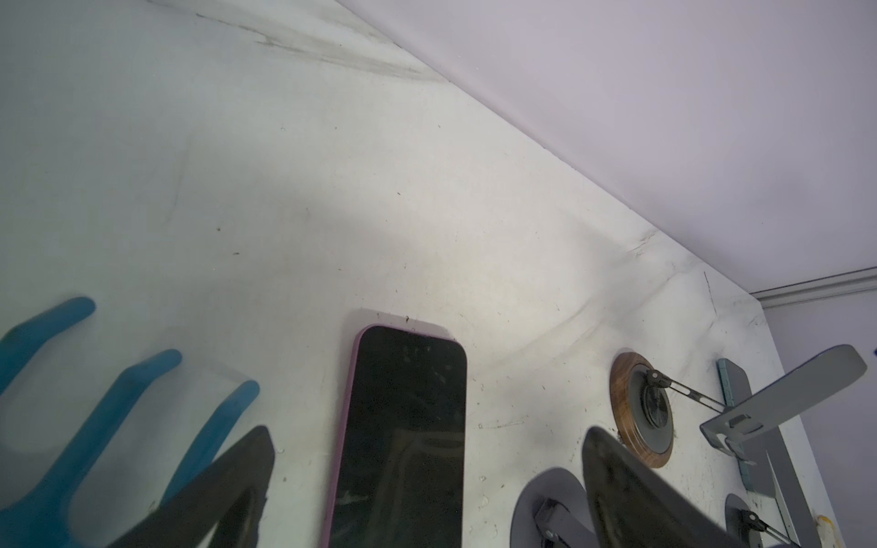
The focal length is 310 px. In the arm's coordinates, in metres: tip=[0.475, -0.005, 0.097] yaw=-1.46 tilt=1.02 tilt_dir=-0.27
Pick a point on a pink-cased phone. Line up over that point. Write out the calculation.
Pink-cased phone: pixel (404, 426)
Where the gripper would land: (358, 437)
Offset right in the image ≈ 0.025 m
Offset up in the image ≈ 0.004 m
Image right, in the arm's axes = (cos(yaw), sin(yaw)) = (cos(-1.46), sin(-1.46)) = (0.111, -0.994)
Image up, in the arm's axes = (-sin(yaw), cos(yaw)) = (0.994, 0.111)
Move = offset right × image right + offset up × image up = 0.025 × (0.111, -0.994) + 0.004 × (0.994, 0.111) = (0.007, -0.024) m
Goal = tip + move = (0.475, -0.005) + (0.007, -0.024) = (0.482, -0.029) m
Length of the move = √(0.007² + (-0.024)²) = 0.025 m
Lined up already (within 0.02 m)? 0.025 ≥ 0.02, so no
